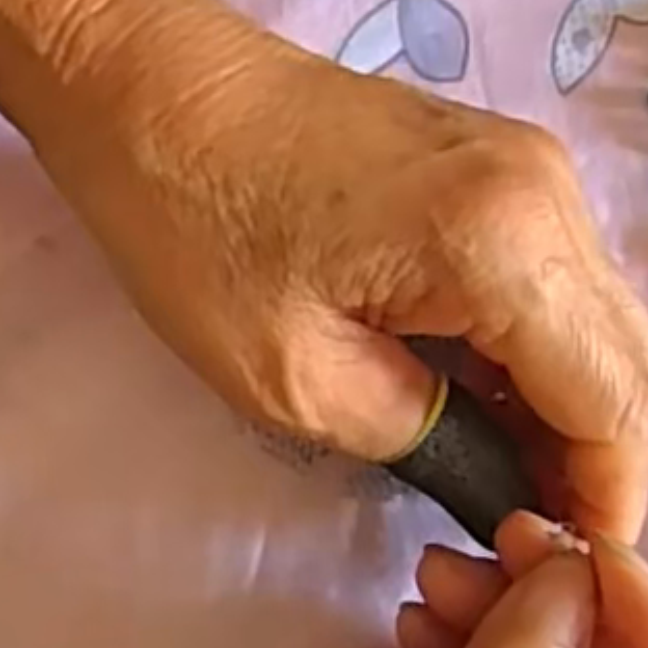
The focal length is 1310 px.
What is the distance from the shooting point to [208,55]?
23.4 cm

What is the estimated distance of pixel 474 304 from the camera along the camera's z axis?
224 mm

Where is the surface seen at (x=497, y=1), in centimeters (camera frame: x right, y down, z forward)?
(4.3, -7.9, 32.4)

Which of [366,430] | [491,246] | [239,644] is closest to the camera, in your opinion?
[491,246]

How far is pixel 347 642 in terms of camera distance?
0.284m

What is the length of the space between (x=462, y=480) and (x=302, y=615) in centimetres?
5.8

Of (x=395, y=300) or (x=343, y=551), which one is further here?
(x=343, y=551)

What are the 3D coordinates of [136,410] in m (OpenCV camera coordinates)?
(-0.043, 0.020, 0.301)

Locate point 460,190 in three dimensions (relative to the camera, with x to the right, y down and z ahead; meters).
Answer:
(0.023, -0.023, 0.222)

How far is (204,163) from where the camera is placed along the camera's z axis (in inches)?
8.96

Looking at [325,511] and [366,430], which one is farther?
[325,511]

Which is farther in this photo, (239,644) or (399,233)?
(239,644)

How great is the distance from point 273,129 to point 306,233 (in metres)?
0.019

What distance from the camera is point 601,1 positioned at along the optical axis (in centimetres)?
32.2

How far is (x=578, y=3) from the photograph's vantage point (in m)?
0.322

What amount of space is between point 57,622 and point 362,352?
10.0 cm

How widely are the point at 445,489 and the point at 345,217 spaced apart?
0.063 metres

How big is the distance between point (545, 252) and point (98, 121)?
81mm

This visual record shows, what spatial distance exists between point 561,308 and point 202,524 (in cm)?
10.8

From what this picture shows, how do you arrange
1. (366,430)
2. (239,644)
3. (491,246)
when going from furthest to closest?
(239,644)
(366,430)
(491,246)

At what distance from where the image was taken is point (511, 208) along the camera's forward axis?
8.71 inches

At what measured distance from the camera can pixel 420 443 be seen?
0.247 metres

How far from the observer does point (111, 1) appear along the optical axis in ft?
0.778
